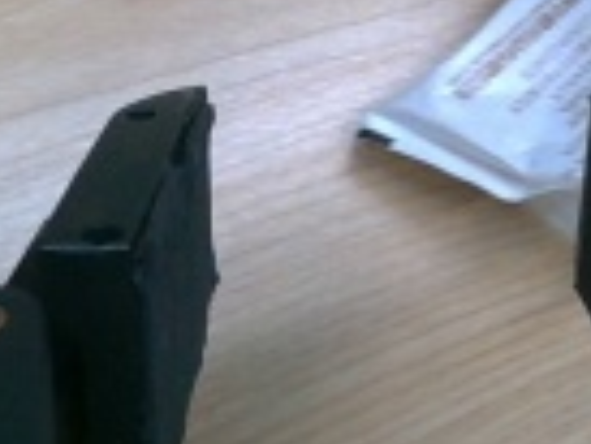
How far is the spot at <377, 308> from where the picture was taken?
5.5 inches.

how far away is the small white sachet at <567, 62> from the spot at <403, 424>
2.5 inches.

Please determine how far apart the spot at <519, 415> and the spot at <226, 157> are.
2.2 inches.

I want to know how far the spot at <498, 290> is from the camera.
5.6 inches.

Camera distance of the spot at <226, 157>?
5.6 inches.

